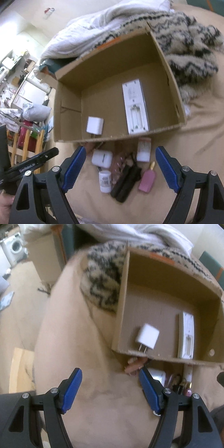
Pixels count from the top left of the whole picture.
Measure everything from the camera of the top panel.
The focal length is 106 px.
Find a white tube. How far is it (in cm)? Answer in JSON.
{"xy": [144, 150], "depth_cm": 19.4}
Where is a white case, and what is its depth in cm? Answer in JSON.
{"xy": [102, 158], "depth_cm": 22.9}
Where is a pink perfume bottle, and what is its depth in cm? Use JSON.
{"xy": [147, 179], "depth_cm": 17.2}
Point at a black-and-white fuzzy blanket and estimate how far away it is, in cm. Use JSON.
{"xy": [191, 43], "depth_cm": 15.7}
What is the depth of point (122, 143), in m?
0.24
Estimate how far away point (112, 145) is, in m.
0.25
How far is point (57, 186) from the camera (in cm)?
5.1
